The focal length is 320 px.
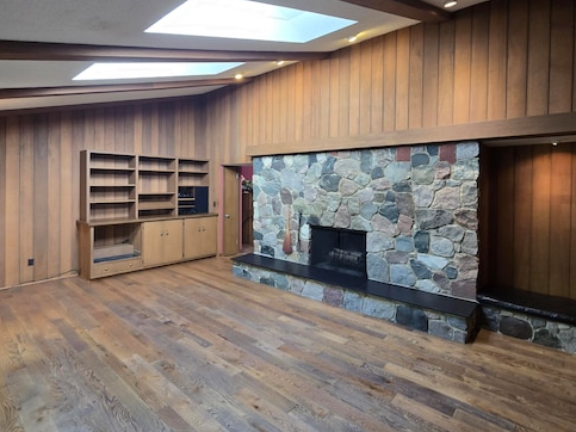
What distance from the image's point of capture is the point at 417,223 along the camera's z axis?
12.1ft

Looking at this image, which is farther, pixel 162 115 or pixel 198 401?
pixel 162 115

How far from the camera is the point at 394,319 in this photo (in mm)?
3550

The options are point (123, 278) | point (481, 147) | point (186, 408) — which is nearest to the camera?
point (186, 408)

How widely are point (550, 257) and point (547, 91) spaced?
5.78 ft

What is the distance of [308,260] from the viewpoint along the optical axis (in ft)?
15.5

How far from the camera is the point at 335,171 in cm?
432

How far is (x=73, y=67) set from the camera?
271 cm

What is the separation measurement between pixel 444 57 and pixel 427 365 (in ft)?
9.92

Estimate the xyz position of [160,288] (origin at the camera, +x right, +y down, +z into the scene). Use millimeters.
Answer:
(-1809, 1002, 4487)

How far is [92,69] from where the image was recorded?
10.4 feet

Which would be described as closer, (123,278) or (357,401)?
(357,401)

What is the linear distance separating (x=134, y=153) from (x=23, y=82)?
2572 millimetres

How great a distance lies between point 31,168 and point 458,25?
5900mm

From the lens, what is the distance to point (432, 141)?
3470 millimetres

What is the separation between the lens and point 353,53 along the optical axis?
402 cm

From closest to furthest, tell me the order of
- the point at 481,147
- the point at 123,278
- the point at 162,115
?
the point at 481,147 → the point at 123,278 → the point at 162,115

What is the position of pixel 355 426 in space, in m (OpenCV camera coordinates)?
(0.41, 1.28, 2.08)

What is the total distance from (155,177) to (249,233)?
2548 millimetres

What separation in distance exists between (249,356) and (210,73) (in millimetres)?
3569

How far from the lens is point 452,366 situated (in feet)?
9.04

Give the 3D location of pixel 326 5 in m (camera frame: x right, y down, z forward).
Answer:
(0.32, -1.78, 2.57)
